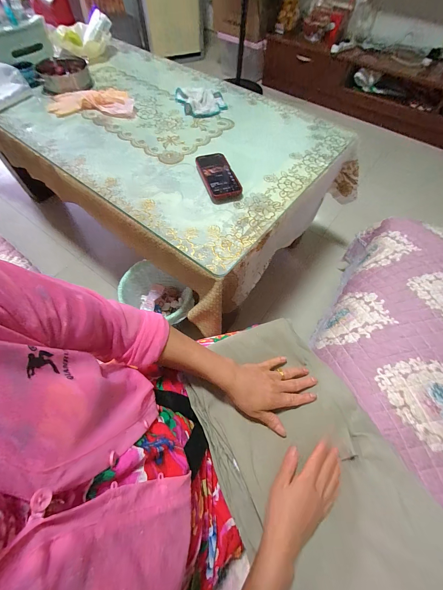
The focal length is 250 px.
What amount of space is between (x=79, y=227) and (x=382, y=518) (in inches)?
58.15

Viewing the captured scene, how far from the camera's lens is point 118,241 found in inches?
50.56

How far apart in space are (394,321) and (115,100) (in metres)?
1.003

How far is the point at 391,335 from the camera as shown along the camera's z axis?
0.539 metres

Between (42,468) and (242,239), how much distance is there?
0.471m

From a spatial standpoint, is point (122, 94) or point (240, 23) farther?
point (240, 23)

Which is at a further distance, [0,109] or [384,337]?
[0,109]

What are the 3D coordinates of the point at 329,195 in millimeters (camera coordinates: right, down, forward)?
(439, -410, 987)

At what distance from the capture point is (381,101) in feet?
5.529

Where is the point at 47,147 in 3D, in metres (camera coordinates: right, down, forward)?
(-0.491, -0.419, 0.676)

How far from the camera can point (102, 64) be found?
0.933m

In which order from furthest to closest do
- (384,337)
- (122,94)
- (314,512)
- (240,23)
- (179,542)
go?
(240,23), (122,94), (384,337), (314,512), (179,542)

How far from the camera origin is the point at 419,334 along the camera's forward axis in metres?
0.532

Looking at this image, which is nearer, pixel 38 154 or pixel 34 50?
pixel 38 154

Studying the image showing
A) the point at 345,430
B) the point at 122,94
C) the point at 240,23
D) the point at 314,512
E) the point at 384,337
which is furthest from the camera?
the point at 240,23

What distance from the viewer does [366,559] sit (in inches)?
12.66

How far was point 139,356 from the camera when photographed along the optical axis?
0.353m

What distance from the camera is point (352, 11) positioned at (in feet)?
5.849

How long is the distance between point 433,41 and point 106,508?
2.907 m

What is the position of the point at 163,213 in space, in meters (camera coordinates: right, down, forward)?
(-0.137, -0.196, 0.572)

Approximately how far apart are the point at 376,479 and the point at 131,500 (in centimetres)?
35.3

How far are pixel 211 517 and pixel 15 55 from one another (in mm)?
1457

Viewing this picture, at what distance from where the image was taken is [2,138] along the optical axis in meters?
0.739
